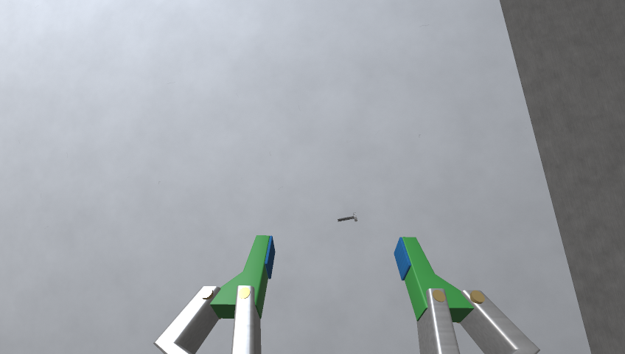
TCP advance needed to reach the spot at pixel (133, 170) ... 15.9 cm
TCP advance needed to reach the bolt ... 9.7 cm
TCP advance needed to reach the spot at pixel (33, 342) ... 2.0 cm
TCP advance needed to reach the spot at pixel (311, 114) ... 18.7 cm
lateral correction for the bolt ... right: 2.6 cm
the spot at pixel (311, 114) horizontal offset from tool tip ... left: 1.6 cm
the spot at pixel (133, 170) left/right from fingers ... left: 24.1 cm
